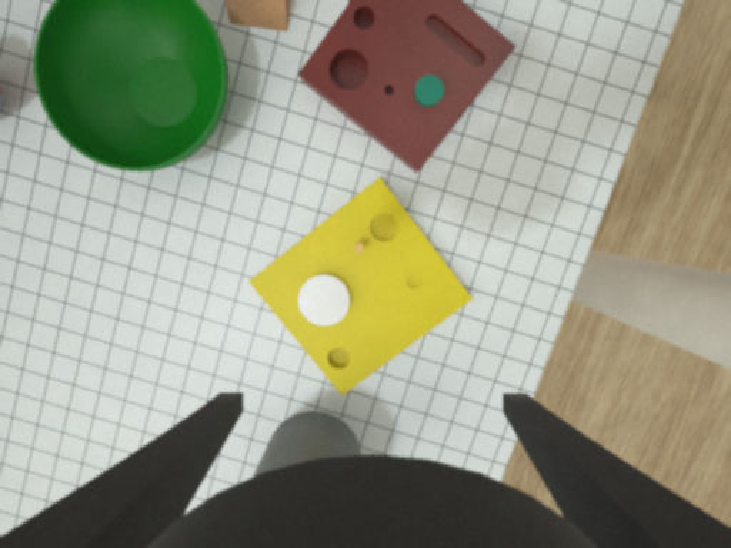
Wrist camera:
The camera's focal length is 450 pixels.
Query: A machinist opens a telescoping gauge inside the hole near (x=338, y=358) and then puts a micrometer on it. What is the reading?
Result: 1.7 cm
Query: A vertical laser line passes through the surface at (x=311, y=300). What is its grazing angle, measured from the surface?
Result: 90°
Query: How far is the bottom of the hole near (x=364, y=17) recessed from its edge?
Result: 1.2 cm
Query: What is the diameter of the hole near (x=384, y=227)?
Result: 2.0 cm
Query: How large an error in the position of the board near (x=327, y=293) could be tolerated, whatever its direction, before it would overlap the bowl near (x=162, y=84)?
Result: 8.7 cm
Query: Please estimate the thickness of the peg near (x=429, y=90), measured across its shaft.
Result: 1.8 cm
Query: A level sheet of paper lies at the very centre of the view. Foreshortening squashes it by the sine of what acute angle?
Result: 82°
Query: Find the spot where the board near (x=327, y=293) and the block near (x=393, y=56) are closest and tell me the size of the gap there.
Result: 1.8 cm
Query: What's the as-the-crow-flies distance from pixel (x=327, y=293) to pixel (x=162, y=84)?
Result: 18.7 cm
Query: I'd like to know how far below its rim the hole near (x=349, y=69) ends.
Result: 1.6 cm
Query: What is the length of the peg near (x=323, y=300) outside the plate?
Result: 0.7 cm
